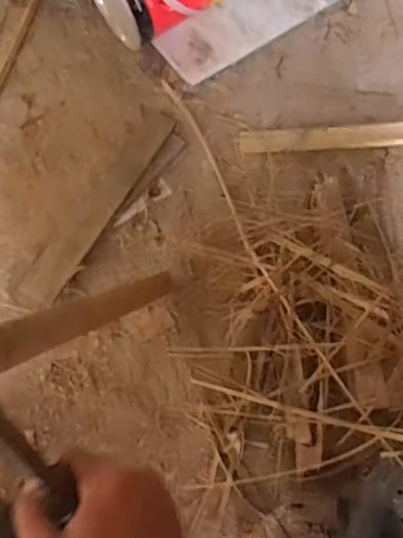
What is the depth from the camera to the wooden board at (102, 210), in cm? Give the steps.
Edges: (155, 111), (19, 307)
Physical size across the view ≈ 34.3 cm
Size in pixels = √((155 - 19)² + (307 - 111)²) = 239 px
Focal length ≈ 580 px
Depth = focal length × physical size / size in pixels = 580 × 34.3 / 239 = 83.2 cm
